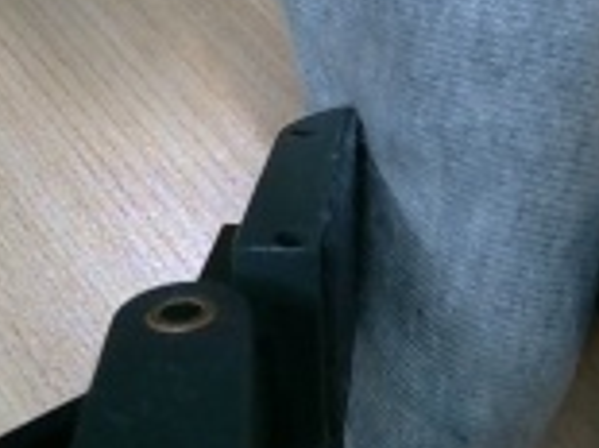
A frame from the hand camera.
- Determine whether the point at (345, 144) is positioned farther from the camera than the point at (48, 361).
1: No
2: Yes
- 1
- Please tell me the depth of the point at (152, 106) as seen from the camera.
1: 8.6 centimeters
2: 5.2 centimeters
3: 3.2 centimeters
4: 14.2 centimeters
- 4
- If I'm looking through this camera, how far away is the point at (303, 353)?
1: 4.1 centimeters
2: 7.1 centimeters
- 2
- Depth estimate for the point at (423, 17), please.
1: 2.2 centimeters
2: 4.0 centimeters
3: 7.2 centimeters
4: 12.9 centimeters
- 3
- distance the point at (384, 117) and the point at (423, 17)
- 1.3 centimeters
- So how far away from us is the point at (152, 341) in this picture?
1: 10.8 centimeters
2: 29.6 centimeters
3: 17.9 centimeters
4: 6.5 centimeters
- 4
- Would you say the point at (384, 117) sits under 4 centimeters away from the camera?
1: No
2: Yes
- 1
